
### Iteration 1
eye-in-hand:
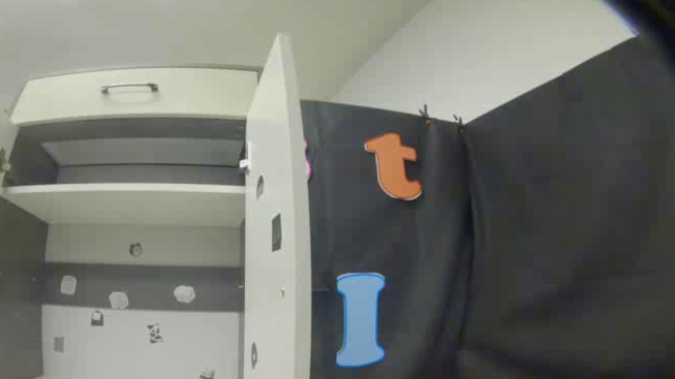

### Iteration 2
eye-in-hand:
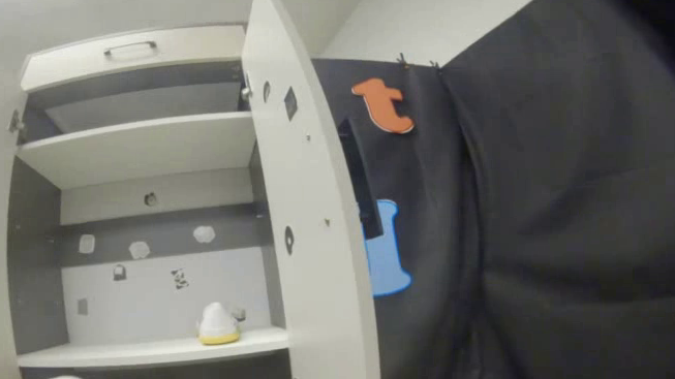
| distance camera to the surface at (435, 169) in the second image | 44.8 inches. |
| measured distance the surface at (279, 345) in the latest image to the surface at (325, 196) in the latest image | 11.7 inches. |

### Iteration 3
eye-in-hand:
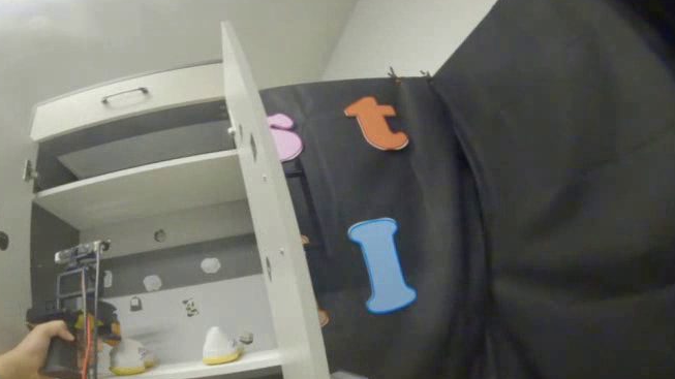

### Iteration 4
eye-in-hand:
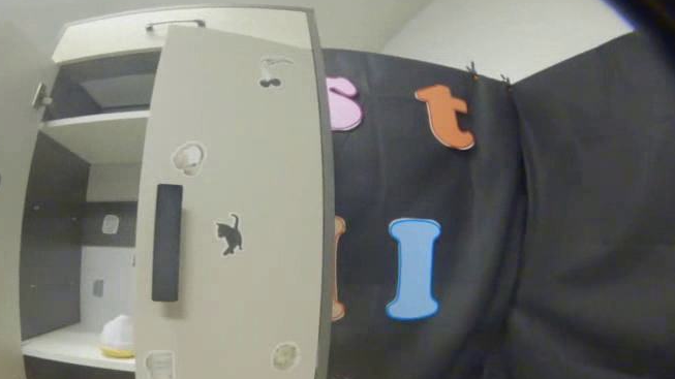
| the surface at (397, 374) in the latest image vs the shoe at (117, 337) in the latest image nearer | The shoe at (117, 337) in the latest image. |
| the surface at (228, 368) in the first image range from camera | 25.6 inches. |
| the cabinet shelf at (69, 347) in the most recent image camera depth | 13.8 inches. |
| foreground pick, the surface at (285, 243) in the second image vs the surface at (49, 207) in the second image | The surface at (285, 243) in the second image. |
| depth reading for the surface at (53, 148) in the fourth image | 18.6 inches. |
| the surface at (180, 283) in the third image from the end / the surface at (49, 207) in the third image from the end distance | 15.6 inches. |
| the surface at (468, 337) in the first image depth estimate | 39.3 inches. |
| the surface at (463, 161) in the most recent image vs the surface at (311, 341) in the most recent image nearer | The surface at (311, 341) in the most recent image. |
